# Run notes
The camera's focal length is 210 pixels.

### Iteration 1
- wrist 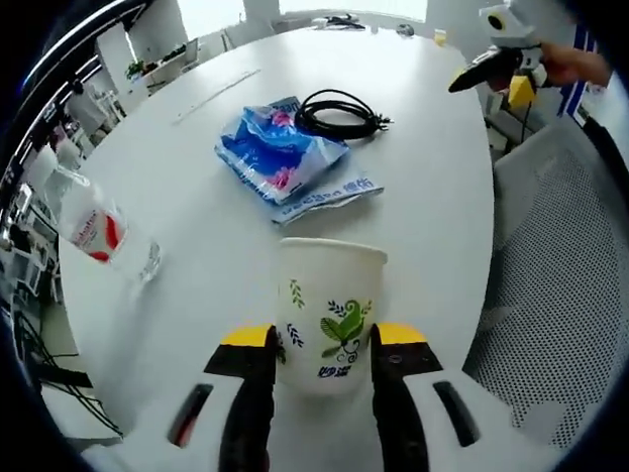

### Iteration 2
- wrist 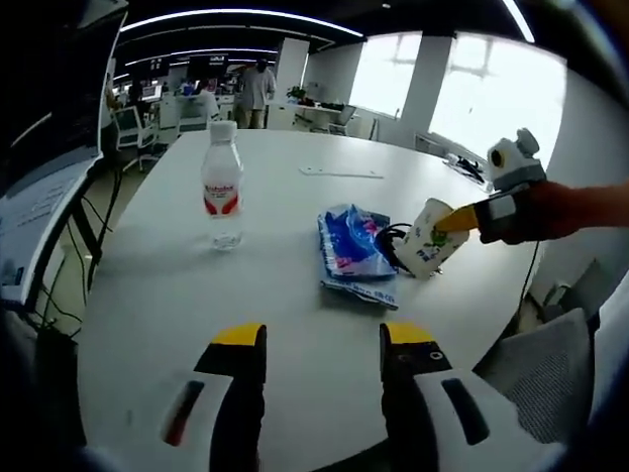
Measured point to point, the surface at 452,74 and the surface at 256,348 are 346.7 cm apart.
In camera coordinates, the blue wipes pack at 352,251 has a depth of 29.7 cm.
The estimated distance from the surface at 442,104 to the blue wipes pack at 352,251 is 314.1 cm.
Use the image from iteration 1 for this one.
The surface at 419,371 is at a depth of 6.0 cm.
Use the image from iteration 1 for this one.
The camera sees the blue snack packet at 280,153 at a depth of 20.2 cm.
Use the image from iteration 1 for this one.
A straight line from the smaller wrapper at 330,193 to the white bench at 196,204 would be 15.4 cm long.
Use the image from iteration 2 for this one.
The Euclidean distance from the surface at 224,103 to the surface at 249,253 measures 305.2 cm.
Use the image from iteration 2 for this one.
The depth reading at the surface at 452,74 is 181.8 cm.
